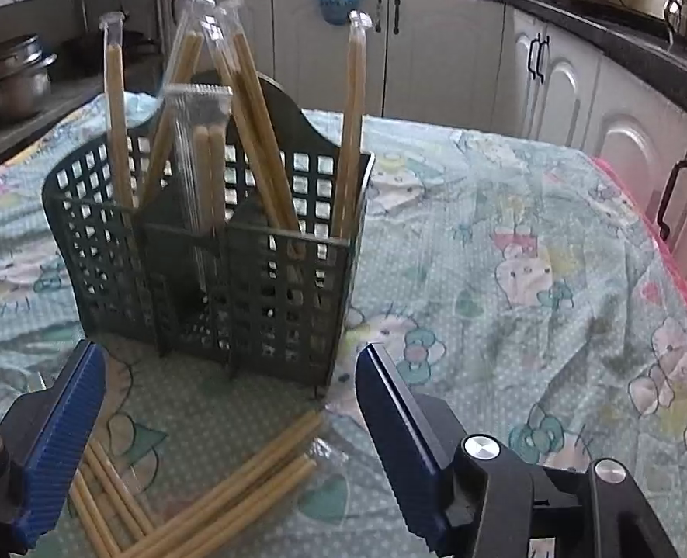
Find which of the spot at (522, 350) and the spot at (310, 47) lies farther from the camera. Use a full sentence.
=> Of the spot at (522, 350) and the spot at (310, 47), the one farther from the camera is the spot at (310, 47).
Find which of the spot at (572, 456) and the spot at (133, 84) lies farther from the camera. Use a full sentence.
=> Of the spot at (572, 456) and the spot at (133, 84), the one farther from the camera is the spot at (133, 84).
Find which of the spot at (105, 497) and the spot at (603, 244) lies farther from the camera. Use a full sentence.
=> Of the spot at (105, 497) and the spot at (603, 244), the one farther from the camera is the spot at (603, 244).
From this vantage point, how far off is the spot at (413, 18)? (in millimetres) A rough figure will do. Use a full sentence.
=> Looking through the camera, the spot at (413, 18) is about 1443 millimetres away.
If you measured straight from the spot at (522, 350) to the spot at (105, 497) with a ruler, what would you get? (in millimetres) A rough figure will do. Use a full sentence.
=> The real-world distance between the spot at (522, 350) and the spot at (105, 497) is approximately 272 millimetres.
